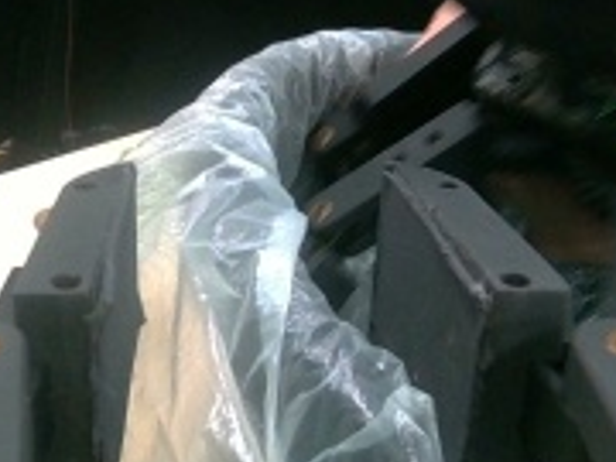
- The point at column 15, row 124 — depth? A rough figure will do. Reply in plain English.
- The camera is separated from the point at column 15, row 124 by 1.67 meters.
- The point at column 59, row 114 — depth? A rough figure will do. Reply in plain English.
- The camera is separated from the point at column 59, row 114 by 1.68 meters.
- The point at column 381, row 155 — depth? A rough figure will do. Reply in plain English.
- The camera is separated from the point at column 381, row 155 by 0.19 meters.
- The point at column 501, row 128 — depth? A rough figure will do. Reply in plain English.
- The camera is separated from the point at column 501, row 128 by 0.19 meters.
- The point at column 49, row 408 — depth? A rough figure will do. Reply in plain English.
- The camera is separated from the point at column 49, row 408 by 0.07 meters.
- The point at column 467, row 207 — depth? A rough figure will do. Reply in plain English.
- The camera is separated from the point at column 467, row 207 by 0.10 meters.
